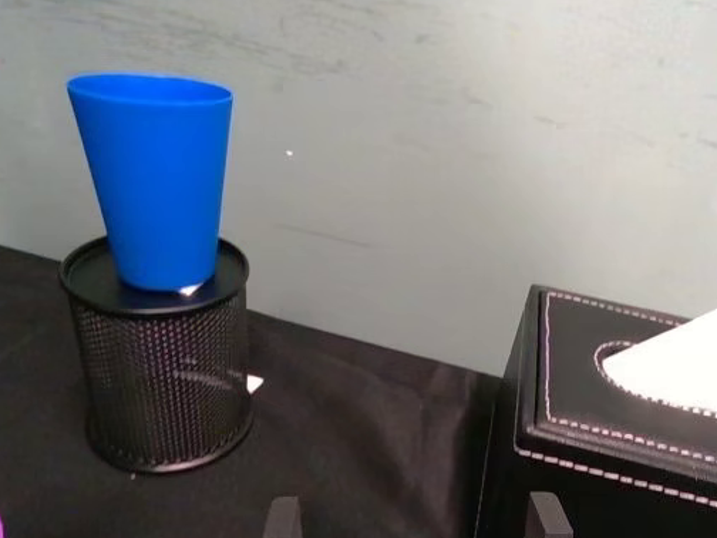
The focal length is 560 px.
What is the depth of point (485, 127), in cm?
55.6
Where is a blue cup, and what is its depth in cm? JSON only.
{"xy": [154, 131], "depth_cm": 20.5}
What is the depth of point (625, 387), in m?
0.237
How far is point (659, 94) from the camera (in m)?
0.498
